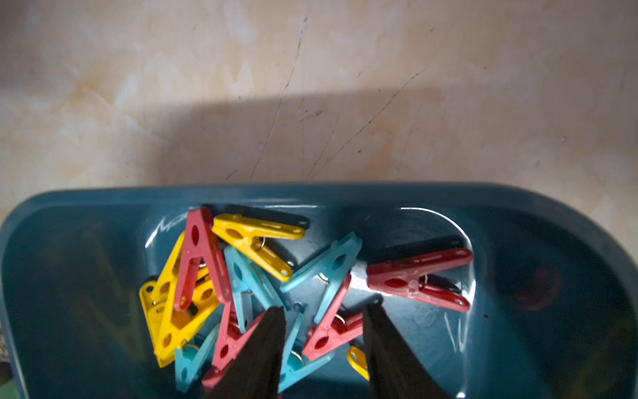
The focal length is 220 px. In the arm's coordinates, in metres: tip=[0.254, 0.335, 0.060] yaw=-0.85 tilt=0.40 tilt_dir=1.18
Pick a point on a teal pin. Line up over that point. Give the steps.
Teal pin: pixel (298, 377)
Spot straight below the gripper: (332, 282)
Gap right in the image ≈ -0.021 m
Gap up in the image ≈ -0.062 m
Image right, in the arm's axes = (cos(yaw), sin(yaw)) = (cos(-0.85), sin(-0.85)) = (0.660, -0.751)
Image up, in the arm's axes = (-sin(yaw), cos(yaw)) = (0.751, 0.660)
Move = gap right × image right + gap up × image up = -0.021 × (0.660, -0.751) + (-0.062) × (0.751, 0.660) = (-0.060, -0.025) m
New position = tip + move = (0.254, 0.335) + (-0.060, -0.025) = (0.194, 0.310) m
Distance to move = √((-0.060)² + (-0.025)²) = 0.065 m
Lined up before moving (within 0.02 m)? 0.065 ≥ 0.02, so no
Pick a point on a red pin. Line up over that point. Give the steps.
Red pin: pixel (331, 331)
Spot straight below the gripper: (332, 282)
Gap right in the image ≈ 0.000 m
Gap up in the image ≈ -0.029 m
Image right, in the arm's axes = (cos(yaw), sin(yaw)) = (cos(-0.85), sin(-0.85)) = (0.660, -0.751)
Image up, in the arm's axes = (-sin(yaw), cos(yaw)) = (0.751, 0.660)
Move = gap right × image right + gap up × image up = 0.000 × (0.660, -0.751) + (-0.029) × (0.751, 0.660) = (-0.022, -0.019) m
New position = tip + move = (0.254, 0.335) + (-0.022, -0.019) = (0.232, 0.316) m
Distance to move = √((-0.022)² + (-0.019)²) = 0.029 m
Lined up before moving (within 0.02 m)? 0.029 ≥ 0.02, so no
